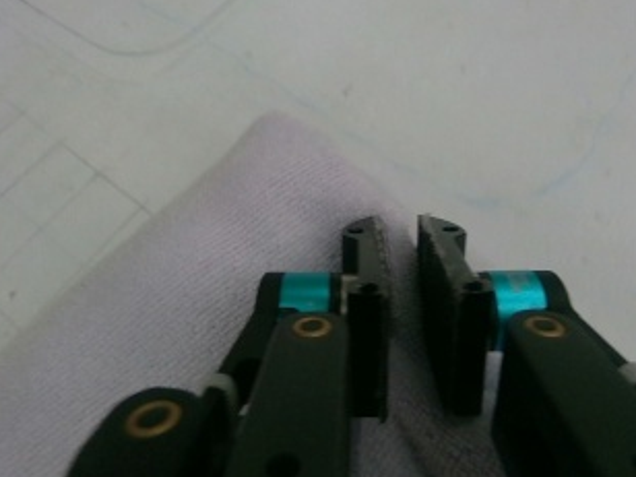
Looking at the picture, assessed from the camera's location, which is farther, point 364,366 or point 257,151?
point 257,151

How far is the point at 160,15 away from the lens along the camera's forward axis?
6.62 inches

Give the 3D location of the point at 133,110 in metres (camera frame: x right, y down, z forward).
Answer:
(-0.061, -0.043, 0.155)

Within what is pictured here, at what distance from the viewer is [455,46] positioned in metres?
0.15

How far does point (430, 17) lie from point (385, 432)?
138 mm

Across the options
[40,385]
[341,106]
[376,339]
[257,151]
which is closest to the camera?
[376,339]

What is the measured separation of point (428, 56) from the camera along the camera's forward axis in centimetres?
15.1

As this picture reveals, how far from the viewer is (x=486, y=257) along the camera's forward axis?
12.6 cm

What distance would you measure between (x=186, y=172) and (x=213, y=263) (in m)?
0.05

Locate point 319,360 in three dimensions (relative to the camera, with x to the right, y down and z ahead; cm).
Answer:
(0.0, 1.7, 6.1)

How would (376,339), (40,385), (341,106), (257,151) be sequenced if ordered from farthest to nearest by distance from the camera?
(341,106) → (257,151) → (40,385) → (376,339)

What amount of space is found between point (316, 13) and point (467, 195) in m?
0.09

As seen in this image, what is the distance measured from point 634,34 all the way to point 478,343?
14.0 cm

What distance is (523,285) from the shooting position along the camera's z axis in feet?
0.26

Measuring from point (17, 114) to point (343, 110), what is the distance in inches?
4.33

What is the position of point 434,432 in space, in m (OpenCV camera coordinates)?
(0.023, 0.039, 0.088)

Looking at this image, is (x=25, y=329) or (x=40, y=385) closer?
(x=40, y=385)

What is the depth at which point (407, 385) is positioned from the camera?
0.09 m

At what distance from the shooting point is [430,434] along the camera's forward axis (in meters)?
0.09

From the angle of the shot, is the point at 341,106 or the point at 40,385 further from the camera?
the point at 341,106

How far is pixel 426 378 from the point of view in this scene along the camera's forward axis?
0.09 metres

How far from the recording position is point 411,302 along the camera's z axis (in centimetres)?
9.8

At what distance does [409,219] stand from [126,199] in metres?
0.09
